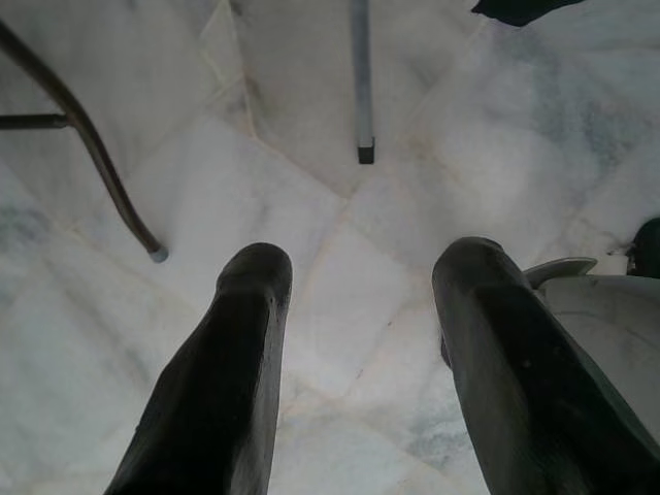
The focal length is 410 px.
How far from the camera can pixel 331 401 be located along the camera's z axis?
0.64 m

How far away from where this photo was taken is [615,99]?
1.805ft

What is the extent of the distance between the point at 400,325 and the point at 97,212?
1.608ft

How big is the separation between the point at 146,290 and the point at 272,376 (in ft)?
2.08

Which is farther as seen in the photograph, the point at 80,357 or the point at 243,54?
the point at 80,357

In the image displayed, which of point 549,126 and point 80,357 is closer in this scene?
point 549,126

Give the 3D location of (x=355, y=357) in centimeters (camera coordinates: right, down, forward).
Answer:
(3.4, 16.6, 62.8)

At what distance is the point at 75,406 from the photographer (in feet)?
2.29

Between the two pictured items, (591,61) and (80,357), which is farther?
(80,357)

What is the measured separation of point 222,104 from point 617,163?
55.4 cm

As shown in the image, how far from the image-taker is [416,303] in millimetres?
608

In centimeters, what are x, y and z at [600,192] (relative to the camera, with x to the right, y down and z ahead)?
(36.8, -7.6, 56.8)

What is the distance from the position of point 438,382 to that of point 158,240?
47.6 centimetres

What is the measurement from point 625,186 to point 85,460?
0.96 m

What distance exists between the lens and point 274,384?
79 millimetres

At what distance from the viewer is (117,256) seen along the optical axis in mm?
640

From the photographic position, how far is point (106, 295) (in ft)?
2.15

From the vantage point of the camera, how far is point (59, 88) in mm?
464

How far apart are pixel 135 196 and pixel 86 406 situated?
37.4 centimetres

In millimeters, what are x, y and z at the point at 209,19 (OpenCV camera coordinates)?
(-174, -324, 584)

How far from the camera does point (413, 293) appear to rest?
1.990 feet
